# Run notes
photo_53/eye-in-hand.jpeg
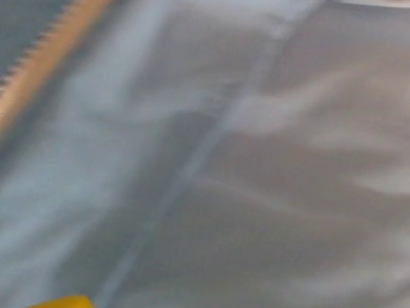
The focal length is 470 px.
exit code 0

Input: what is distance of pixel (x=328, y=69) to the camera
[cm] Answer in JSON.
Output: {"estimate_cm": 16.6}
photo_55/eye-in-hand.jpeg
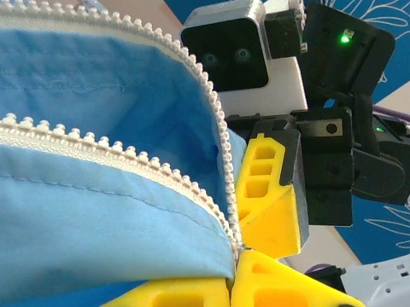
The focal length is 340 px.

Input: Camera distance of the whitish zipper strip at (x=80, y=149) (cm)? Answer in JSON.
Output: {"estimate_cm": 7.1}
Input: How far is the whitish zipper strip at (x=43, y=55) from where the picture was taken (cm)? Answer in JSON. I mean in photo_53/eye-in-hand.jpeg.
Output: {"estimate_cm": 16.6}
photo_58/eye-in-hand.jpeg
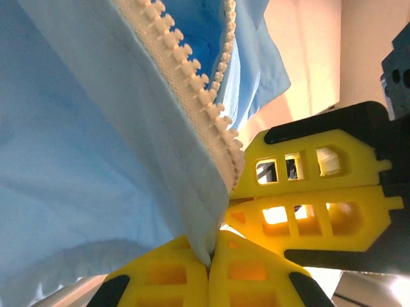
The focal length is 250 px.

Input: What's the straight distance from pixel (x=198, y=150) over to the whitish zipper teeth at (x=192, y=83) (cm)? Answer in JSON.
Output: {"estimate_cm": 1.8}
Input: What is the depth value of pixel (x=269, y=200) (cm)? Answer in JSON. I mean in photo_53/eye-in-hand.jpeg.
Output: {"estimate_cm": 16.9}
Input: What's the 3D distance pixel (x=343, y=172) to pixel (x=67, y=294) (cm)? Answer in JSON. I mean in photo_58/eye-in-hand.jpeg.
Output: {"estimate_cm": 21.9}
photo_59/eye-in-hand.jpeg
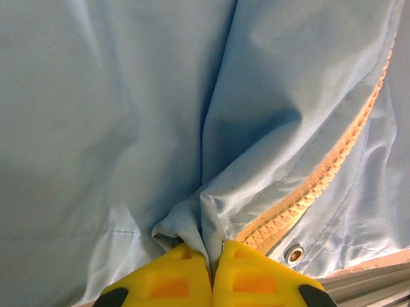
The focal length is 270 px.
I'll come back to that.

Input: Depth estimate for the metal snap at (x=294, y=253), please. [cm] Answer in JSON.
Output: {"estimate_cm": 15.6}
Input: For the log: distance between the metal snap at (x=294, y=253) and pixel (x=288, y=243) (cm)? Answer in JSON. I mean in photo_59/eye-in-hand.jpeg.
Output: {"estimate_cm": 1.3}
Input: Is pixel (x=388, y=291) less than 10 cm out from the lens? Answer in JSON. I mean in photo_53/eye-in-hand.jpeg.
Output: {"estimate": false}
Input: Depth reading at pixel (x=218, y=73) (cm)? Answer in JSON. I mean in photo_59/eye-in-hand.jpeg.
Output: {"estimate_cm": 10.8}
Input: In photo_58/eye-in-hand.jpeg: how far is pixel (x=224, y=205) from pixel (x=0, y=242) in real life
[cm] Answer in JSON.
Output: {"estimate_cm": 15.1}
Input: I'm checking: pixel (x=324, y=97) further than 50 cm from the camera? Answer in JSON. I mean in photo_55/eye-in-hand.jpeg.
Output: {"estimate": false}
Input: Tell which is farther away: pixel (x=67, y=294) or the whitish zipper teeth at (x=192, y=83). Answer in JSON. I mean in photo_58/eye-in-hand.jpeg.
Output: {"estimate": "pixel (x=67, y=294)"}
